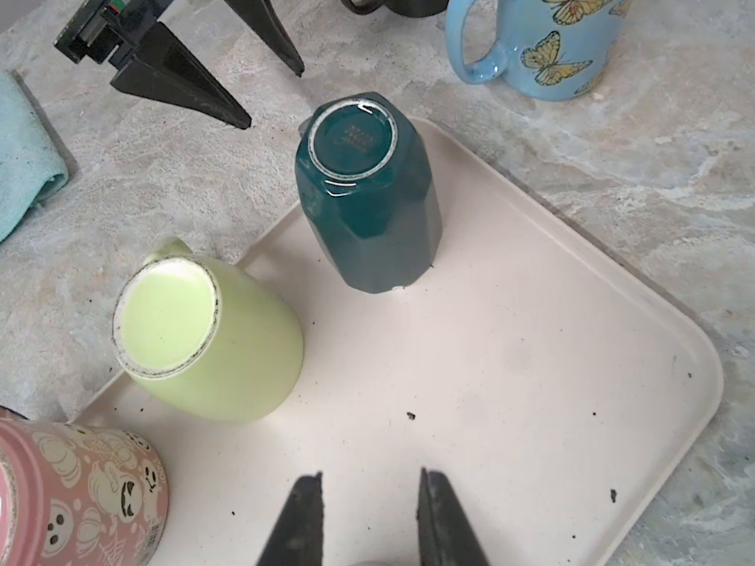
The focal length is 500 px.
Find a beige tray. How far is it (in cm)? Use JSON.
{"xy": [526, 376], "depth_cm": 30.3}
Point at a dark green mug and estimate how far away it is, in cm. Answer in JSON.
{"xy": [362, 162], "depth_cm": 25.2}
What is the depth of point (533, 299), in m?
0.321
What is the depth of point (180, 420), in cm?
32.9
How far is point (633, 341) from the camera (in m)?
0.300
